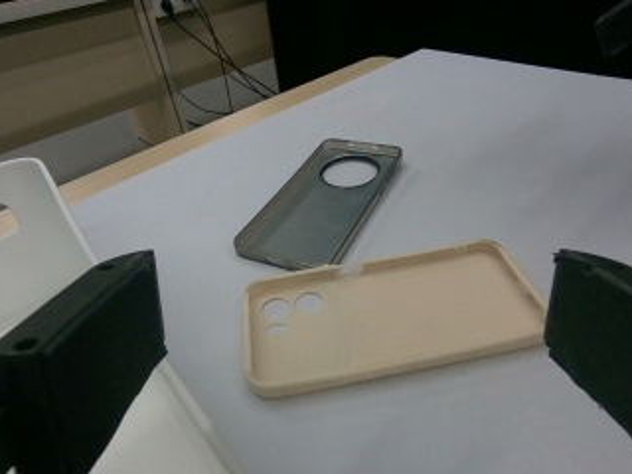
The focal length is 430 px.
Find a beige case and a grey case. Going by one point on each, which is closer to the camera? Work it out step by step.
Beige case: pixel (395, 318), depth: about 25.3 cm
Grey case: pixel (322, 208), depth: about 35.0 cm
Depths: 25.3 < 35.0
Answer: beige case
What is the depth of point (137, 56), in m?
1.541
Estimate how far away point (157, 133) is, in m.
1.945
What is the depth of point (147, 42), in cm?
153.0
